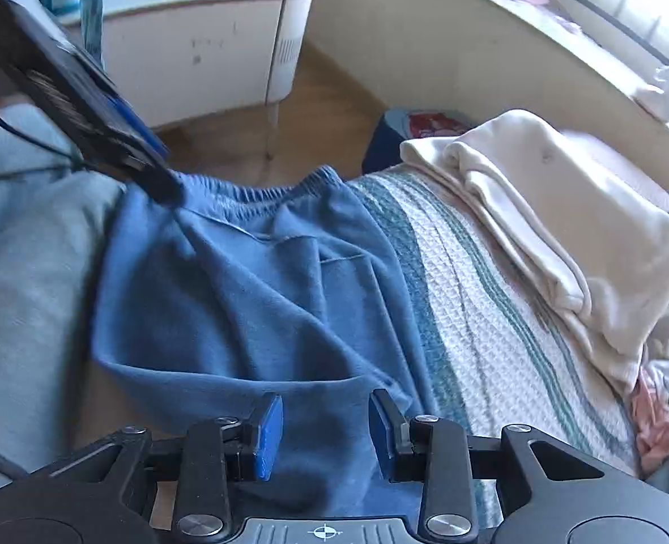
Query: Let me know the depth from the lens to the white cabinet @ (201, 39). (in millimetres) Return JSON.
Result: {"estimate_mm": 593}
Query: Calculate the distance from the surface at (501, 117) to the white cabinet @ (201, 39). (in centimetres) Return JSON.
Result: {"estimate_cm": 47.9}
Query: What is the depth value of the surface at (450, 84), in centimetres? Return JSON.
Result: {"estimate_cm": 93.2}
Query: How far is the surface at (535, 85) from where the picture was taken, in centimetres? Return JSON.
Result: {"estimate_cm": 74.8}
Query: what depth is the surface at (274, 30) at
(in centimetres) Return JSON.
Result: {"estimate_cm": 66.1}
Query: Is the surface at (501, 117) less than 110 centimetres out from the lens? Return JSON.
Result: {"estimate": true}
